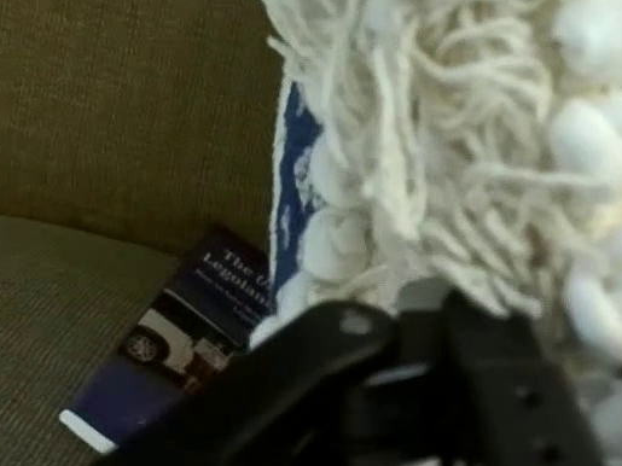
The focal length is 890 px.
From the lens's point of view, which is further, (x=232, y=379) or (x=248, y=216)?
(x=248, y=216)

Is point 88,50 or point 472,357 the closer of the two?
point 472,357

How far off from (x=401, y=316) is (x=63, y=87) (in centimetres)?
57.3

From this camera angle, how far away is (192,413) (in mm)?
104

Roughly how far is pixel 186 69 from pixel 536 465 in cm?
57.7

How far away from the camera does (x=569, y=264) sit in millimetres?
127

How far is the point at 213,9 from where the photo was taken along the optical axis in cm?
62.0

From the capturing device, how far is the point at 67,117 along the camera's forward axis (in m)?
0.66

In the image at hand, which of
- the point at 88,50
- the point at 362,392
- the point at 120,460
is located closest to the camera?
the point at 120,460

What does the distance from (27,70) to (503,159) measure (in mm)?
595

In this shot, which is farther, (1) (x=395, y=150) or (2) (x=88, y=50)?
(2) (x=88, y=50)

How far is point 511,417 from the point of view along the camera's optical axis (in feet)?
0.31

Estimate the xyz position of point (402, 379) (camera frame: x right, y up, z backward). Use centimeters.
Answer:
(1.2, -2.0, -12.0)

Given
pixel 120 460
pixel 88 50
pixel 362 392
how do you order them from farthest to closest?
pixel 88 50 > pixel 362 392 > pixel 120 460

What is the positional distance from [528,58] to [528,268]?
0.099ft

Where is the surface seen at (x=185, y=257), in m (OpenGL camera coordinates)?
(-0.085, -0.016, -0.615)

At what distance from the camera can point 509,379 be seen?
0.332 feet

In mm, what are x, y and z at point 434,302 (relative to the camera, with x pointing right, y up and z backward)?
(19, -11, -139)

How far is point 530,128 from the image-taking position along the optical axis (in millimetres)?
122

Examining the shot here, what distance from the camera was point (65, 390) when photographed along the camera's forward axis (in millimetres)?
511

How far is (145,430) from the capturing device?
10.1cm
